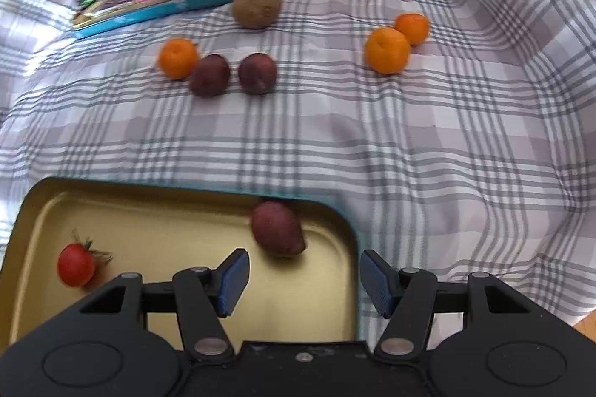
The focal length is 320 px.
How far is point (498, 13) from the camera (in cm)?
28.4
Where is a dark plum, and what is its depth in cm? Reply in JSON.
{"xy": [277, 233], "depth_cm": 20.9}
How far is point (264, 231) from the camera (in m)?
0.212
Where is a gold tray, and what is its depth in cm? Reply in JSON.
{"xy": [171, 197], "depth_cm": 23.5}
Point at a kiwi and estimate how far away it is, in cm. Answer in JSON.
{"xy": [256, 8], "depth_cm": 30.3}
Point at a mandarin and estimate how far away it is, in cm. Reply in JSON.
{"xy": [177, 58], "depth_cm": 27.5}
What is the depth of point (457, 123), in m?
0.260
